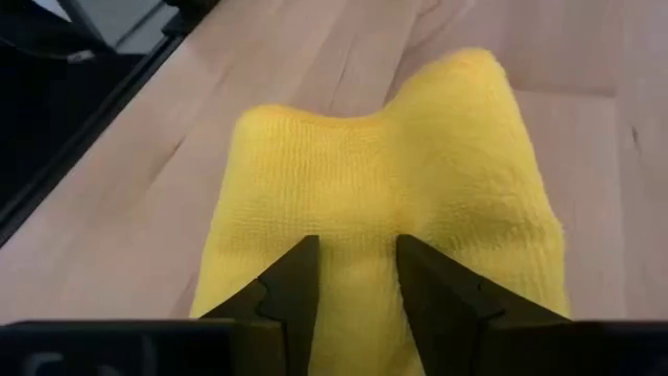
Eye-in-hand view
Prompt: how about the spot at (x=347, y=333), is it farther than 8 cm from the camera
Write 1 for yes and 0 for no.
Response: 1

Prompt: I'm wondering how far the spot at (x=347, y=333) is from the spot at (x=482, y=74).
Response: roughly 9.4 cm

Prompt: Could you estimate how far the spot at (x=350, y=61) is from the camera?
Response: roughly 18.0 cm

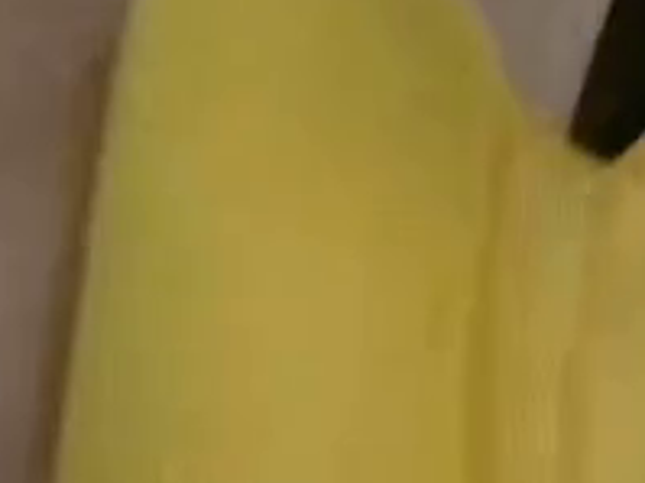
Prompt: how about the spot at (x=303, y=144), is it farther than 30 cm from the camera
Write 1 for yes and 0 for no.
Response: 0

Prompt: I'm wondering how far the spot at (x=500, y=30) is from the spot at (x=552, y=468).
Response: roughly 8.6 cm

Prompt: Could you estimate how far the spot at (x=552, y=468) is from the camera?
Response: roughly 18.3 cm

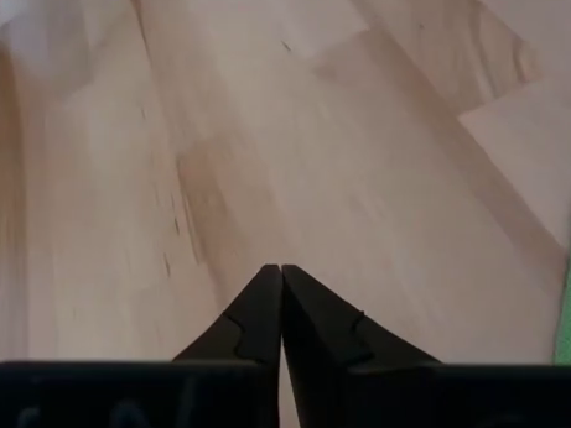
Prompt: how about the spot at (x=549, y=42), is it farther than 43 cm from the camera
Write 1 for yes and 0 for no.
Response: 0

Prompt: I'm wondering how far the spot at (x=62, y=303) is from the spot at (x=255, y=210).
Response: roughly 11.8 cm

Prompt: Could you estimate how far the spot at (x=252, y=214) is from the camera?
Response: roughly 20.0 cm

